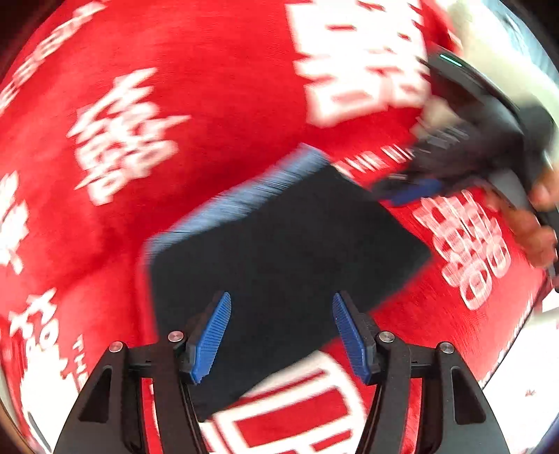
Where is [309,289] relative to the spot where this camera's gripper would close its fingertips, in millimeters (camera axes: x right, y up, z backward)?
(27, -13, -66)

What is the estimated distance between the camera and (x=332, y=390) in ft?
0.59

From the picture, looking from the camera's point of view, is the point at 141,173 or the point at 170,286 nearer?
the point at 170,286

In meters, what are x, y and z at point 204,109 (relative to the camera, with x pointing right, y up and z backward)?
(-0.095, 0.159, -0.219)

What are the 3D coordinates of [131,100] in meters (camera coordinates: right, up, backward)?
(-0.180, 0.167, -0.173)

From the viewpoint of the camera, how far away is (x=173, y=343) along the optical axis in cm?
7.1

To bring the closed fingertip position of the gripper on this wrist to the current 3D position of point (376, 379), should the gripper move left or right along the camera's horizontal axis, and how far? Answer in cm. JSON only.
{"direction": "right", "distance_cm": 3.5}

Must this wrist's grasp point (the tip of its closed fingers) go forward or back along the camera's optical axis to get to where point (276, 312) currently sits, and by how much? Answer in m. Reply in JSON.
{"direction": "forward", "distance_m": 0.060}

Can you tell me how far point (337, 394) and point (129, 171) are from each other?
366 mm

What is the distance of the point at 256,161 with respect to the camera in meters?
0.32

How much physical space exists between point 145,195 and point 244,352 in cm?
24.8

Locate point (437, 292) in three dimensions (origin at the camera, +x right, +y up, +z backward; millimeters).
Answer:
(193, -67, -208)

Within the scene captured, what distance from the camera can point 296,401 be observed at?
0.589ft

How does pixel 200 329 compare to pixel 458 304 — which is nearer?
pixel 200 329

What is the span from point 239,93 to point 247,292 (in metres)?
0.23

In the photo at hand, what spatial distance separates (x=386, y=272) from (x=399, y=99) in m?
0.37

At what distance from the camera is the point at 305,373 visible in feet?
0.63

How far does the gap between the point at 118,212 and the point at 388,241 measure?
360 millimetres

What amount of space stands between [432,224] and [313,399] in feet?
0.89

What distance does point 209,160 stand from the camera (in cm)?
27.6

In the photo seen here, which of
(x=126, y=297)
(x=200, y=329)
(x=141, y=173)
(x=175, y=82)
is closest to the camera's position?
(x=200, y=329)

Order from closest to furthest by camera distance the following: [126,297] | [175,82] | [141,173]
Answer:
[175,82], [141,173], [126,297]

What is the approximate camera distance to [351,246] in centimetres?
20.7

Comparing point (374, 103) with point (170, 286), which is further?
point (374, 103)

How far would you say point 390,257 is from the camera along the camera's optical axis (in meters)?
0.20

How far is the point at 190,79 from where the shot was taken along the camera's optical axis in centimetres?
18.9

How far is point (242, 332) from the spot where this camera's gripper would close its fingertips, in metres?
0.08
